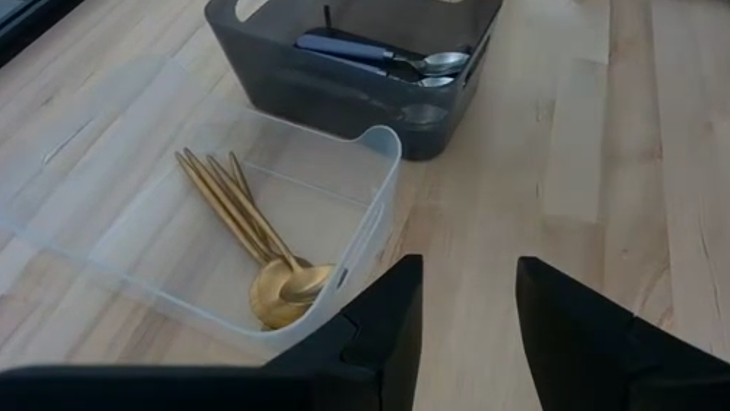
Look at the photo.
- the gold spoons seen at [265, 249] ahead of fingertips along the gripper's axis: 165mm.
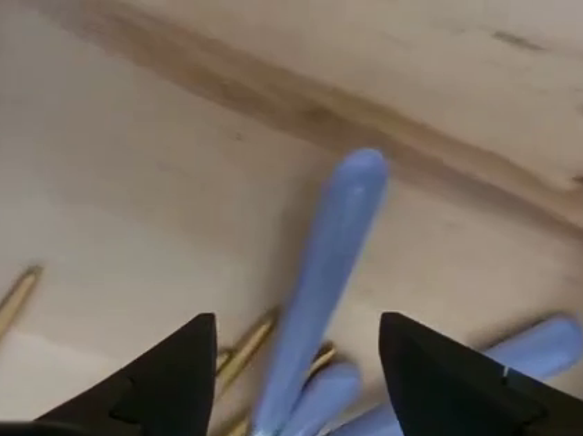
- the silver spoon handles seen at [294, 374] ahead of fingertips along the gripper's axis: 14mm.
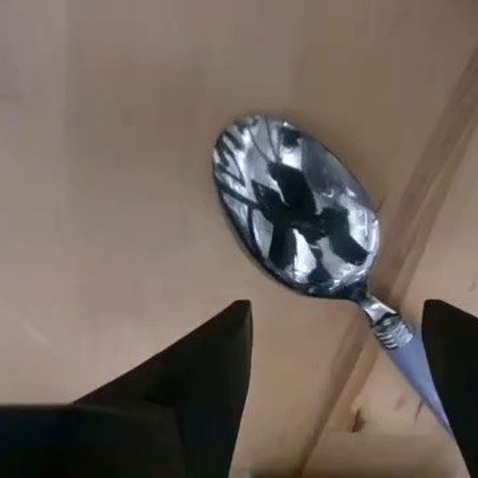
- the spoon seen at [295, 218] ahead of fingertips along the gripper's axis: 9mm.
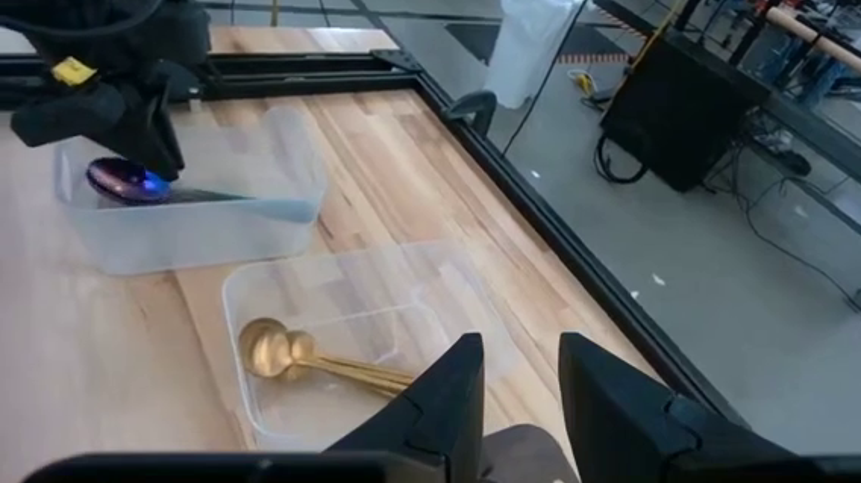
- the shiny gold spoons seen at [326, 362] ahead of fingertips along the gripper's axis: 255mm.
